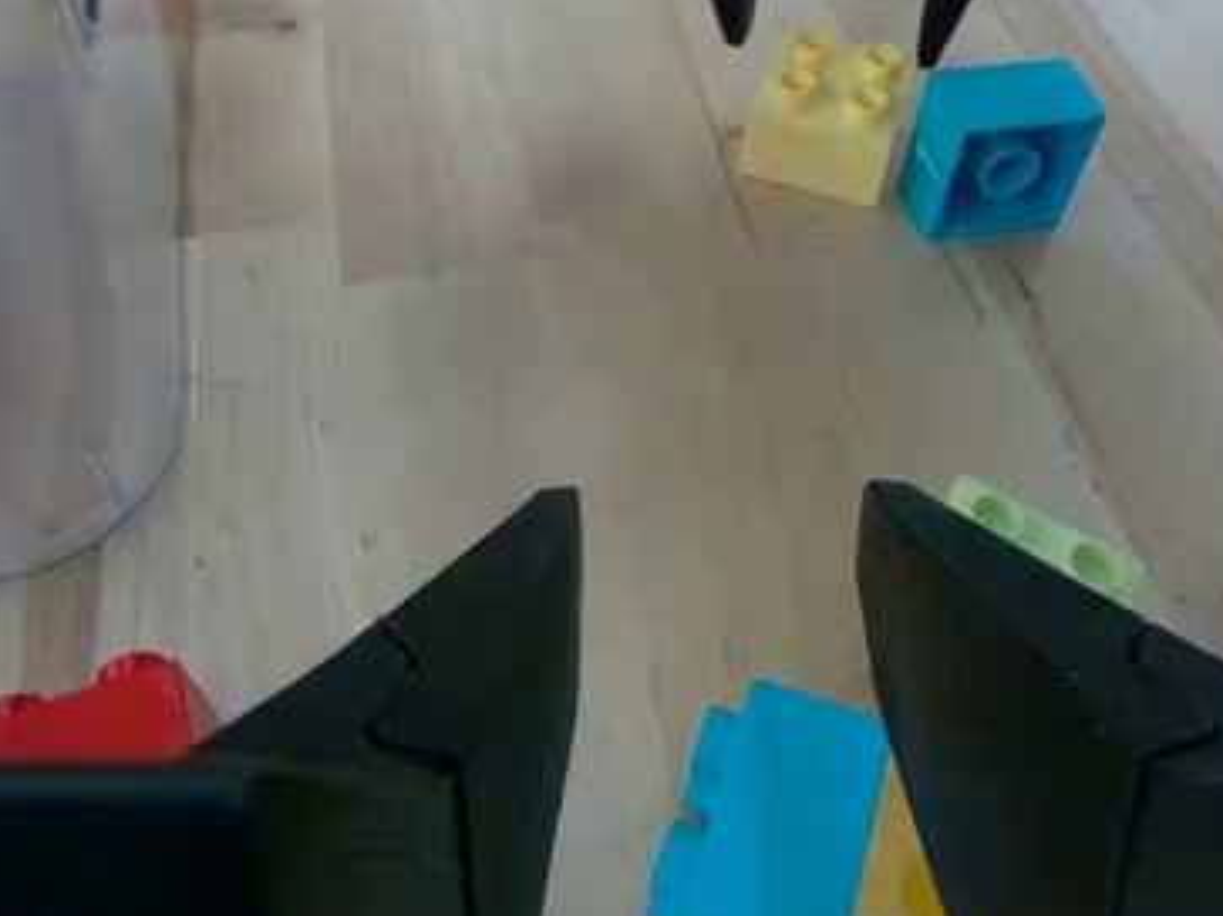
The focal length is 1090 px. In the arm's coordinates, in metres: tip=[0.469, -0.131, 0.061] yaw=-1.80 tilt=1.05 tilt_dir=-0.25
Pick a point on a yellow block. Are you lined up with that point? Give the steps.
Yellow block: at (817, 146)
Spot straight below the gripper: (679, 774)
Error right in the image ≈ 0.033 m
Error up in the image ≈ 0.129 m
Image right, in the arm's axes = (cos(yaw), sin(yaw)) = (cos(-1.80), sin(-1.80)) = (-0.227, -0.974)
Image up, in the arm's axes = (-sin(yaw), cos(yaw)) = (0.974, -0.227)
Move = error right * image right + error up * image up = 0.033 * (-0.227, -0.974) + 0.129 * (0.974, -0.227) = (0.118, -0.061) m
New position = tip + move = (0.469, -0.131) + (0.118, -0.061) = (0.587, -0.192) m
Distance to move = sqrt(0.118^2 + (-0.061)^2) = 0.133 m
Lined up (within 0.02 m)? 0.133 >= 0.02, so no
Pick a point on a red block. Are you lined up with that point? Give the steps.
Red block: at (129, 718)
Spot straight below the gripper: (679, 774)
Error right in the image ≈ -0.072 m
Error up in the image ≈ -0.004 m
Image right, in the arm's axes = (cos(yaw), sin(yaw)) = (cos(-1.80), sin(-1.80)) = (-0.227, -0.974)
Image up, in the arm's axes = (-sin(yaw), cos(yaw)) = (0.974, -0.227)
Move = error right * image right + error up * image up = -0.072 * (-0.227, -0.974) + (-0.004) * (0.974, -0.227) = (0.012, 0.071) m
New position = tip + move = (0.469, -0.131) + (0.012, 0.071) = (0.481, -0.060) m
Distance to move = sqrt(0.012^2 + 0.071^2) = 0.072 m
Lined up (within 0.02 m)? 0.072 >= 0.02, so no
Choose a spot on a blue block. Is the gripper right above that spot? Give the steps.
Blue block: at (1012, 119)
Spot straight below the gripper: (679, 774)
Error right in the image ≈ 0.068 m
Error up in the image ≈ 0.118 m
Image right, in the arm's axes = (cos(yaw), sin(yaw)) = (cos(-1.80), sin(-1.80)) = (-0.227, -0.974)
Image up, in the arm's axes = (-sin(yaw), cos(yaw)) = (0.974, -0.227)
Move = error right * image right + error up * image up = 0.068 * (-0.227, -0.974) + 0.118 * (0.974, -0.227) = (0.099, -0.093) m
New position = tip + move = (0.469, -0.131) + (0.099, -0.093) = (0.568, -0.224) m
Distance to move = sqrt(0.099^2 + (-0.093)^2) = 0.136 m
Lined up (within 0.02 m)? 0.136 >= 0.02, so no
